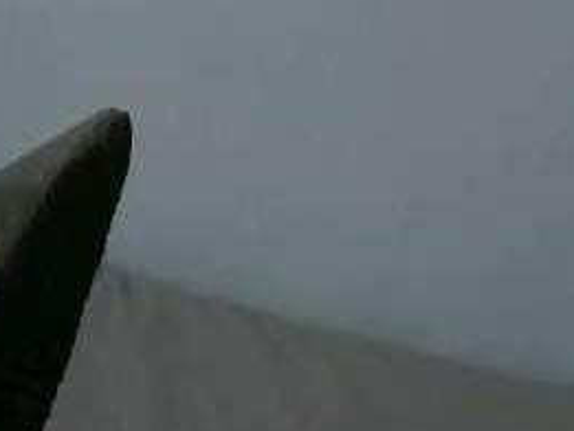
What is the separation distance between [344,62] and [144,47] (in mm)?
156

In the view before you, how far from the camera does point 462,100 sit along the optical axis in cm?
51.7

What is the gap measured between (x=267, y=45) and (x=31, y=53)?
199mm

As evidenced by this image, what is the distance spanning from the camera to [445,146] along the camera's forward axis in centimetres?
53.9

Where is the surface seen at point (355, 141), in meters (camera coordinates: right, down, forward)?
(0.053, -0.043, 0.551)

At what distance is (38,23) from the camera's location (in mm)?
573

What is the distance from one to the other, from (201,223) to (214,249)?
2.2 centimetres

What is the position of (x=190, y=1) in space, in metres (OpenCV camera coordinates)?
(-0.071, -0.119, 0.527)

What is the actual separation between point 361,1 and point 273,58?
7.6 centimetres

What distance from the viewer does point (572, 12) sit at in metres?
0.469

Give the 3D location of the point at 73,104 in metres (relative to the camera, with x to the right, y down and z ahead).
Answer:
(-0.172, -0.069, 0.594)

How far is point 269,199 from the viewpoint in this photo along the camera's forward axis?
1.944 feet

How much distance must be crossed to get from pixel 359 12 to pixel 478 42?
3.39 inches

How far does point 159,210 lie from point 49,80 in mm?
122

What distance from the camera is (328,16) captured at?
0.509 metres

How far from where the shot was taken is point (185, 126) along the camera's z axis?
58.2 centimetres

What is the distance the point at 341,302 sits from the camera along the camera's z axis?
63.2 cm

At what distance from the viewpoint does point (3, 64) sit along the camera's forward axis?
0.602 meters
